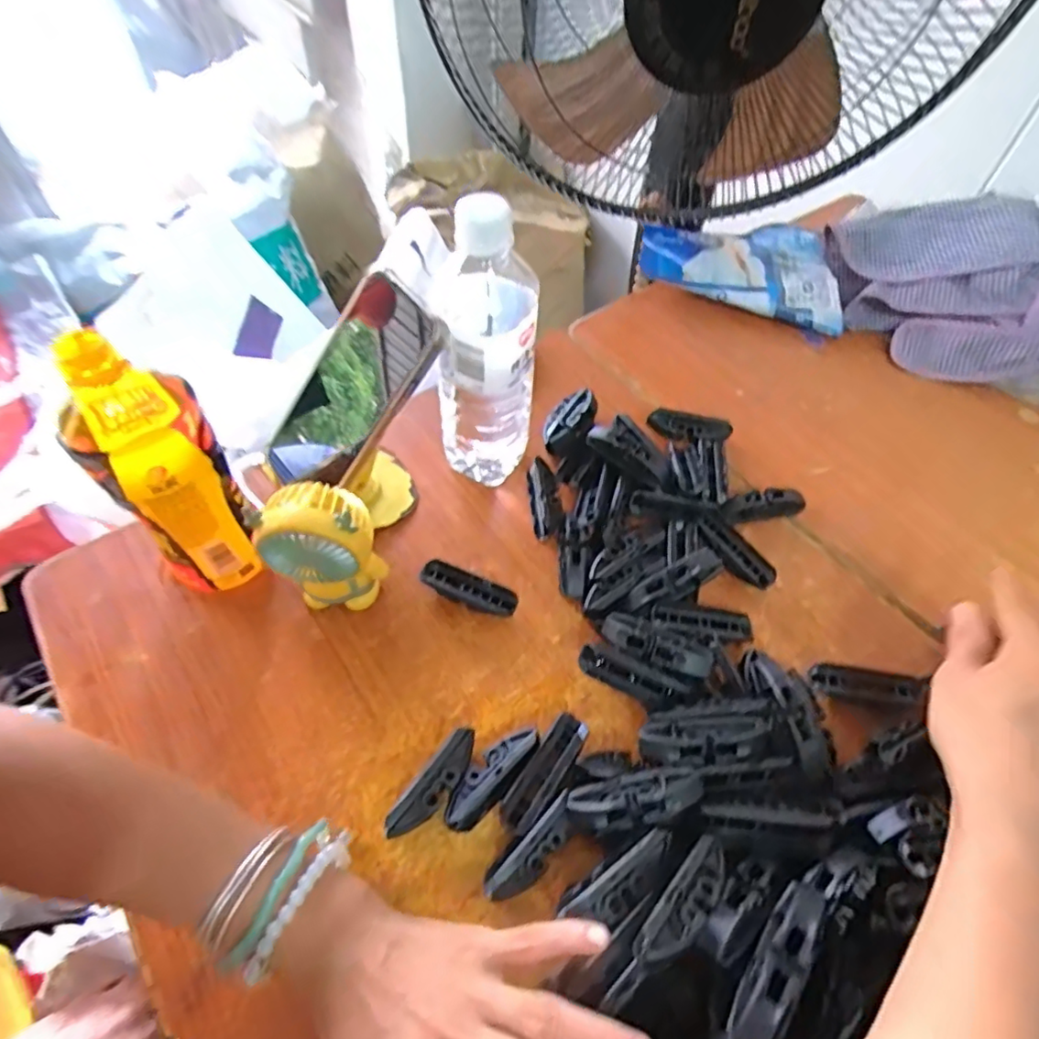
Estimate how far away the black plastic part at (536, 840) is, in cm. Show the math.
Edges: (566, 802), (485, 895)
True size ≈ 6.8 cm
Size in pixels = √((566 − 485)² + (895 − 802)²) = 123 px
Focal length ≈ 580 px
Depth = focal length × true size / size in pixels = 580 × 6.8 / 123 = 32.1 cm
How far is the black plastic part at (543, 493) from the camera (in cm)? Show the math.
Edges: (538, 456), (551, 539)
True size ≈ 6.7 cm
Size in pixels = √((551 − 538)² + (539 − 456)²) = 84 px
Depth = focal length × true size / size in pixels = 580 × 6.7 / 84 = 46.3 cm
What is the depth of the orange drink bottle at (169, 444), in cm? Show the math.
Edges: (57, 337), (261, 570)
True size ≈ 19.4 cm
Size in pixels = √((261 − 57)² + (570 − 337)²) = 310 px
Depth = focal length × true size / size in pixels = 580 × 19.4 / 310 = 36.3 cm
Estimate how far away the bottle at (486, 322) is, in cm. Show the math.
Edges: (486, 192), (486, 486)
True size ≈ 20.8 cm
Size in pixels = 486 − 192 = 294 px
Depth = focal length × true size / size in pixels = 580 × 20.8 / 294 = 41.0 cm
